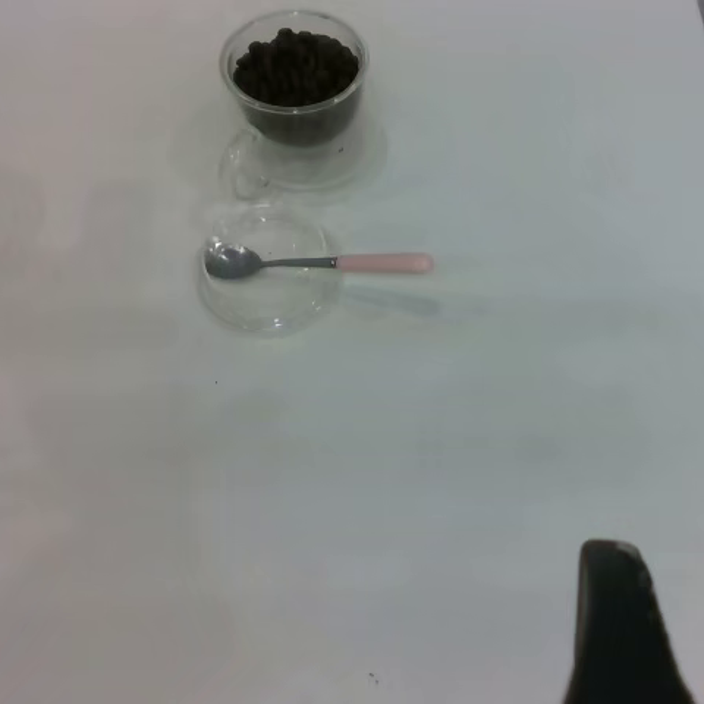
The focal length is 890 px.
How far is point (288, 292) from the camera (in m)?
0.53
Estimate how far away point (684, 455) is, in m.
0.50
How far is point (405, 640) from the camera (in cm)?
44.5
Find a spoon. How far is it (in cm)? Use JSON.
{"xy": [228, 260], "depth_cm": 54.1}
